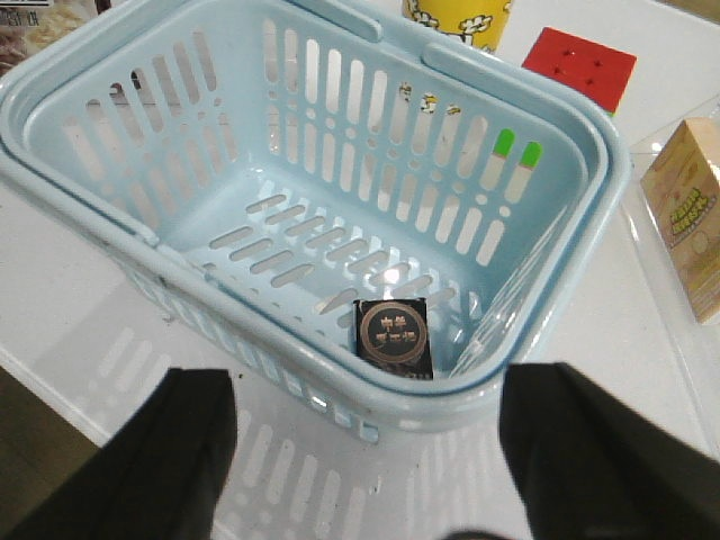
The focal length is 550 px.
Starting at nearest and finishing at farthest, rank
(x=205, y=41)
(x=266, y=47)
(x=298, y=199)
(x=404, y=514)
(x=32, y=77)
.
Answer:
(x=32, y=77)
(x=404, y=514)
(x=205, y=41)
(x=266, y=47)
(x=298, y=199)

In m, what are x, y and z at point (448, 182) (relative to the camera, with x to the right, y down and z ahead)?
(0.067, -0.054, 0.405)

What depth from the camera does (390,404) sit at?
216 millimetres

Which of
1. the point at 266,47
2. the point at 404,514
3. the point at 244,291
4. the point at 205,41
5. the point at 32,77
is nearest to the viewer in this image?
the point at 244,291

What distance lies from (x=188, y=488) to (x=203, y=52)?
0.396 meters

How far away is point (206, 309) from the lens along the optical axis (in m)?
0.245

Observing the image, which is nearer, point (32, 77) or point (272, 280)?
point (32, 77)

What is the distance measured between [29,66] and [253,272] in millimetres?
210

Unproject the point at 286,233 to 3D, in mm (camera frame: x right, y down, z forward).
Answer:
(-61, -20, 478)

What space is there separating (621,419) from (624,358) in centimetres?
39.8

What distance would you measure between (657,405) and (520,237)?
0.172m

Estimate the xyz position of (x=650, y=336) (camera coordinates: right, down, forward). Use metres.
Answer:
(0.240, 0.065, 0.455)

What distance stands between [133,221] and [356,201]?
24.6cm

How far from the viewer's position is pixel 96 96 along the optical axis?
0.339m

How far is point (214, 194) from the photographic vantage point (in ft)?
1.602

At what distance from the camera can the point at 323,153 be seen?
18.30 inches

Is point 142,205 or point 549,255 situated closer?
point 549,255

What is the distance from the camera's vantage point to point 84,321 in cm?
43.1

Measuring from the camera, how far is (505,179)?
1.223 ft

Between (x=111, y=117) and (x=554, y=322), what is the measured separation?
0.958ft

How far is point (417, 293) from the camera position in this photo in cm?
45.3

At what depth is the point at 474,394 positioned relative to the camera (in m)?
0.221

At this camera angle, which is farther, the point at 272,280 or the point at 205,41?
the point at 272,280
